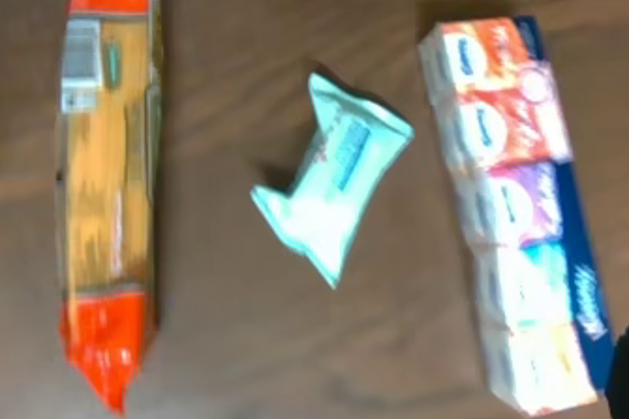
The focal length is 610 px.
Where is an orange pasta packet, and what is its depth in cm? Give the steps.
Location: (109, 128)
Edge pixels: (61, 170), (156, 170)
Size in the image = 156 - 61 = 95 px
True size ≈ 6.2 cm
Depth = focal length × true size / size in the image = 610 × 6.2 / 95 = 39.8 cm
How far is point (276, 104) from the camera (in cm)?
46.2
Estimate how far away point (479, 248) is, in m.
0.429
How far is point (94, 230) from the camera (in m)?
0.388
